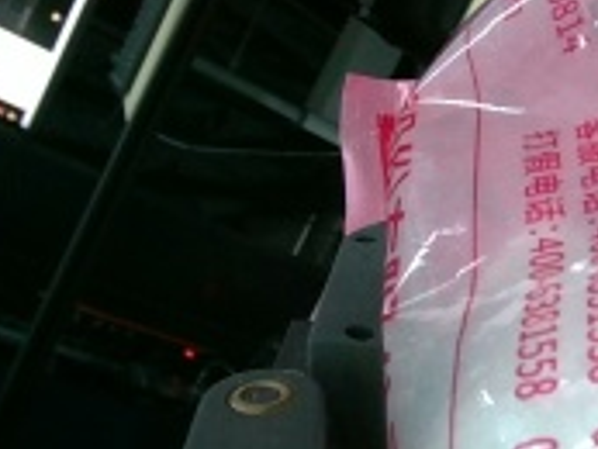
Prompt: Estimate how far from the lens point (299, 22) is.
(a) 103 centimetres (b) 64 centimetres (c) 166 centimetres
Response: c

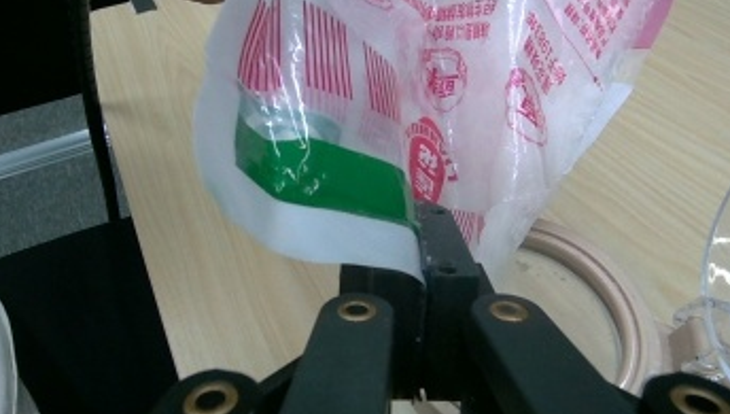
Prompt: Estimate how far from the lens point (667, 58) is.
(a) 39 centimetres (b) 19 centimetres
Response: a

